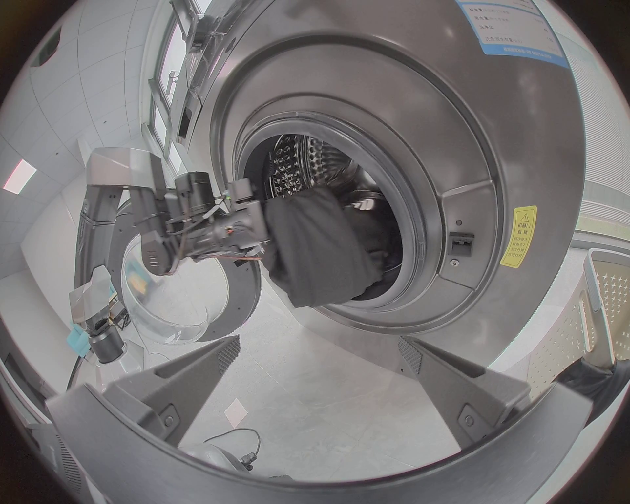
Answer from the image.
(1) For the spot at pixel x=323, y=397 and the spot at pixel x=452, y=305, which is farther from the camera?
Solution: the spot at pixel x=323, y=397
(2) Give me the depth of the spot at pixel x=175, y=331. In metres, please.
Solution: 0.37 m
(3) I'm wondering how far the spot at pixel x=323, y=397 is from the spot at pixel x=389, y=363. In metres, please.
Solution: 0.23 m
